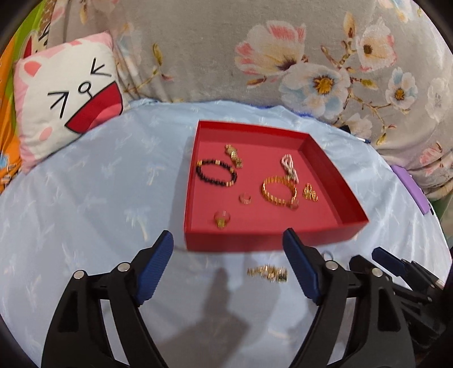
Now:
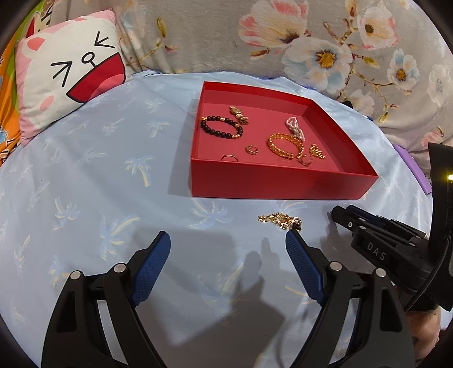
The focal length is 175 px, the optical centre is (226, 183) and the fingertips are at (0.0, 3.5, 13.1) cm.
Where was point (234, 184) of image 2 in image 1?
[225, 245]
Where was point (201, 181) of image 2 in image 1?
[195, 244]
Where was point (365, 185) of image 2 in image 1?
[356, 228]
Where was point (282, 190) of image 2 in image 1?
[271, 245]
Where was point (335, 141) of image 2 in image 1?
[329, 180]
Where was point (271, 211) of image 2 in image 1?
[260, 263]
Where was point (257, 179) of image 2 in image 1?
[246, 241]
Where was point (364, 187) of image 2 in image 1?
[354, 231]
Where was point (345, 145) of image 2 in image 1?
[339, 185]
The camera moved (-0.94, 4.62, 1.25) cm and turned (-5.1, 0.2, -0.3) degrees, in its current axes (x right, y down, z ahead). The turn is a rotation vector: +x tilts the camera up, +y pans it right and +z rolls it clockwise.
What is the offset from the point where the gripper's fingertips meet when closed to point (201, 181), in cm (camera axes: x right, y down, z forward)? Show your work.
Match in image 1: (195, 244)
Lens distortion: too large to triangulate
Depth by eye ≈ 15.5 cm
Right of the camera = (x − centre x) × depth ÷ focal length = (201 − 226) × 15.5 ÷ 175 = -2.2 cm
Down from the camera = (y − centre y) × depth ÷ focal length = (181 − 183) × 15.5 ÷ 175 = -0.2 cm
Offset = (right, down, depth) − fingertips = (-2.2, -0.2, 15.5) − (0.0, 3.5, 13.1) = (-2.2, -3.7, 2.4) cm
Between the fingers? no
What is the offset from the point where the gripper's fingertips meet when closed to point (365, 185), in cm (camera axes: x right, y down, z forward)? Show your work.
Match in image 1: (356, 228)
Lens distortion: too large to triangulate
Depth by eye ≈ 17.9 cm
Right of the camera ≈ 18.7 cm
Down from the camera ≈ 0.2 cm
Offset = (right, down, depth) − fingertips = (18.7, 0.2, 17.9) − (0.0, 3.5, 13.1) = (18.7, -3.3, 4.8) cm
Between the fingers? no
